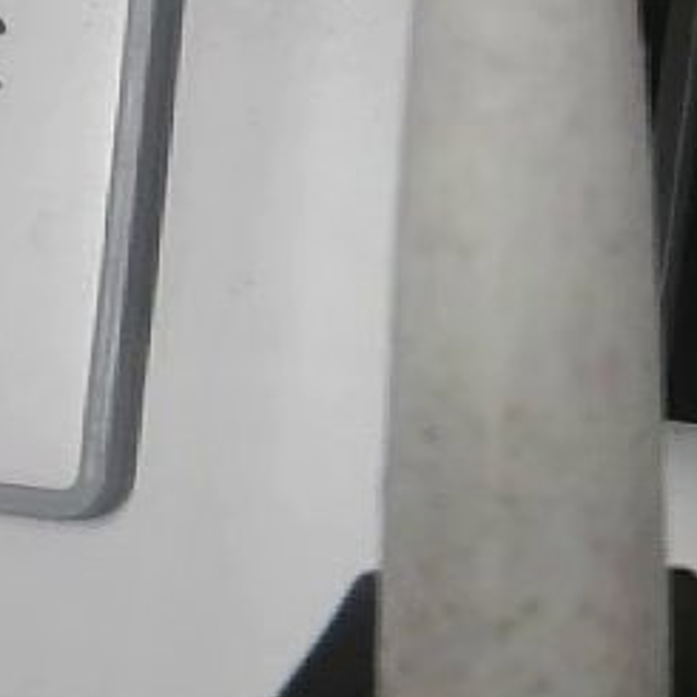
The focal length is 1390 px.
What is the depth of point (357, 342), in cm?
35.2
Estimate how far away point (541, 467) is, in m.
0.082
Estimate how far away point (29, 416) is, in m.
0.356
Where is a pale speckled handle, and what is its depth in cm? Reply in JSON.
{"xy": [522, 593], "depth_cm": 8.1}
